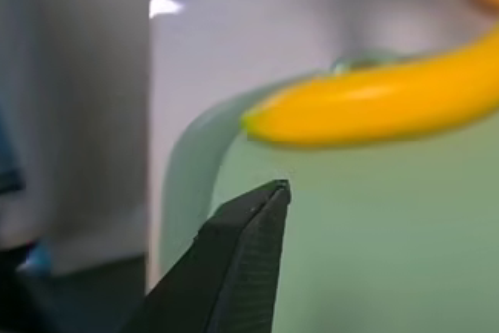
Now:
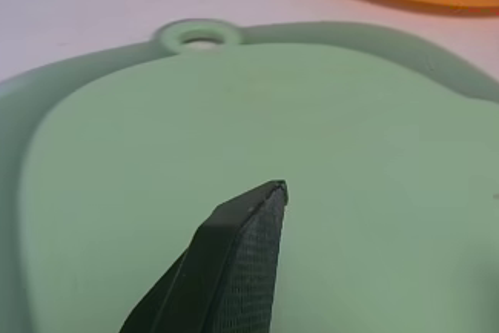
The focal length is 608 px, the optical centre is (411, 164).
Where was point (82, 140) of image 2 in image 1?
[256, 146]
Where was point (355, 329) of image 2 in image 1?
[408, 304]
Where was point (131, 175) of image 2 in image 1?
[281, 173]
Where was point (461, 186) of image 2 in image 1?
out of view
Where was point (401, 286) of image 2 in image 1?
[457, 276]
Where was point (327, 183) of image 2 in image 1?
[424, 188]
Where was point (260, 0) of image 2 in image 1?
[424, 30]
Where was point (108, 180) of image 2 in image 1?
[265, 176]
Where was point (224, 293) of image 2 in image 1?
on the gripper
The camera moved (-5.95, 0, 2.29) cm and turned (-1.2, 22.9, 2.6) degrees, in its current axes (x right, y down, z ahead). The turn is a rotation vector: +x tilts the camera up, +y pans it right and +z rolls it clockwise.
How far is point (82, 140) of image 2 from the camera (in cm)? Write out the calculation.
Same point in image 1: (256, 146)
Lens distortion: small
Corrected for the turn = (256, 146) rotated by (1.2, -22.9, -2.6) degrees = (-52, 143)
Shift in x = -52 - 82 = -134 px
Pixels from centre = -52 - 411 = -463 px
Depth = (focal length * move right - pixels from centre * move ahead) / shift = (608 * (-5.95) - (-463) * 2.29) / (-134) = (-3617.6 - (-1060.27)) / (-134) = -2557.33 / (-134) = 19.1 cm
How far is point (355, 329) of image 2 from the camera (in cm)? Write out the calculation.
Same point in image 1: (408, 304)
Lens distortion: small
Corrected for the turn = (408, 304) rotated by (1.2, -22.9, -2.6) degrees = (158, 308)
Shift in x = 158 - 355 = -197 px
Pixels from centre = 158 - 411 = -253 px
Depth = (focal length * move right - pixels from centre * move ahead) / shift = (608 * (-5.95) - (-253) * 2.29) / (-197) = (-3617.6 - (-579.37)) / (-197) = -3038.23 / (-197) = 15.4 cm
